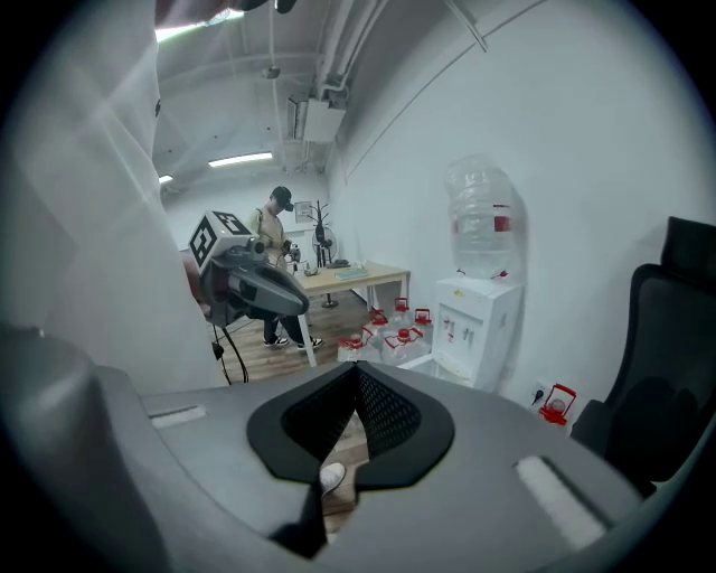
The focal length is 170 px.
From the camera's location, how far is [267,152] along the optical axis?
250.6cm

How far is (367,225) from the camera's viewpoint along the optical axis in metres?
2.117

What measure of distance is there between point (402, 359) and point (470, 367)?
37.1cm

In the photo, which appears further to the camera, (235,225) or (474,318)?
(474,318)

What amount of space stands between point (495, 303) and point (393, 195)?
4.339 ft

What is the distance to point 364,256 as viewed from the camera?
7.845ft

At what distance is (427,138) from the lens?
905mm

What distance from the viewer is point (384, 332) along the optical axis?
1045 millimetres

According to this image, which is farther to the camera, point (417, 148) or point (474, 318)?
point (417, 148)

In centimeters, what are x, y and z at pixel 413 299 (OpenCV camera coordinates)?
(46.1, 14.3, 142.4)

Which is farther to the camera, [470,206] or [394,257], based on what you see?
[394,257]

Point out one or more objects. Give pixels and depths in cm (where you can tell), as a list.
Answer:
- person (274, 262)
- dispenser (477, 326): 57.8 cm

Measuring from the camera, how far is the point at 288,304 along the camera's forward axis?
194 millimetres

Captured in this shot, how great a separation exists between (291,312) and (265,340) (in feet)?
6.393

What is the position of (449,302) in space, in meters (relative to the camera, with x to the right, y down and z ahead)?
(0.395, 0.088, 0.697)

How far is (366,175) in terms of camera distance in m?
1.900

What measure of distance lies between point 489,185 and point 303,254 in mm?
4297

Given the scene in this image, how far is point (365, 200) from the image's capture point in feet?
6.751
